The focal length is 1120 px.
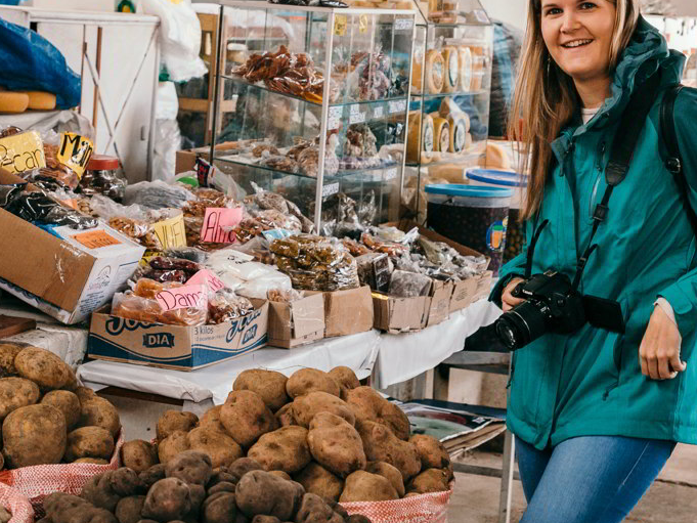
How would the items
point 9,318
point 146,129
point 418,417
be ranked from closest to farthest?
1. point 9,318
2. point 418,417
3. point 146,129

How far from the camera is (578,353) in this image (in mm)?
2249

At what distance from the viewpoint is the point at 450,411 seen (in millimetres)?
3808

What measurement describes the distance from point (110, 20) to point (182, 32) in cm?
73

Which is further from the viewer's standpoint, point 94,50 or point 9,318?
point 94,50

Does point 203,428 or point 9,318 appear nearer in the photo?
point 203,428

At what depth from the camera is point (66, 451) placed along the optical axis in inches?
93.8

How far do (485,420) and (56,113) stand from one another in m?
2.27

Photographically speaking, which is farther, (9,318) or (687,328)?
(9,318)

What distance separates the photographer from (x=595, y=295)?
222 centimetres

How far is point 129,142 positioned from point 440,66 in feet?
5.10

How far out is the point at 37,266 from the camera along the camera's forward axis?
3031mm

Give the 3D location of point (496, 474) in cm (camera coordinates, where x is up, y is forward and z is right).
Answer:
(-79, 416, 55)

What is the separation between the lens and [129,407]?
9.87 ft

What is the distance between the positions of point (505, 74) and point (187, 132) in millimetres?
2151

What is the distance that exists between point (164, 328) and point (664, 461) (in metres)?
1.33

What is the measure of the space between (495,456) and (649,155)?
314 cm

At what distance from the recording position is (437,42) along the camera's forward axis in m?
5.30

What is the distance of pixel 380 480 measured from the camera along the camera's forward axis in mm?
2196

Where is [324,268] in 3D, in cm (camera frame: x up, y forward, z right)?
(-2, 358, -8)

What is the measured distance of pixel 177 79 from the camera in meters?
6.02

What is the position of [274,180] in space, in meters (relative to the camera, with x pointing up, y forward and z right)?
(0.33, 4.53, -0.30)

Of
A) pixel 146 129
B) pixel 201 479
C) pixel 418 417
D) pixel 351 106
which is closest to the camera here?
pixel 201 479
